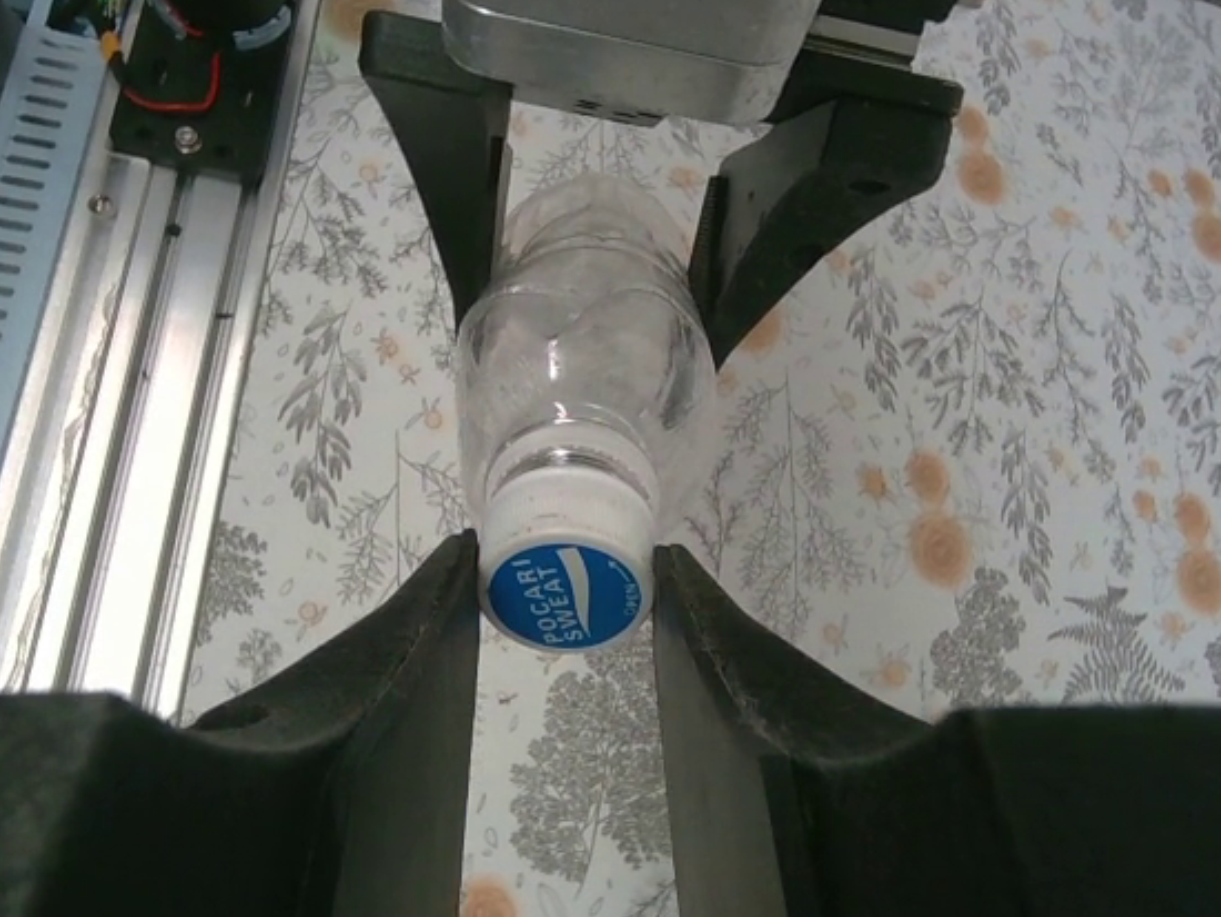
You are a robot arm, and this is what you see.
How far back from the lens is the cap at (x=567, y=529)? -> Around 5.3in.
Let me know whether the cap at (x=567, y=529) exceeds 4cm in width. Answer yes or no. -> no
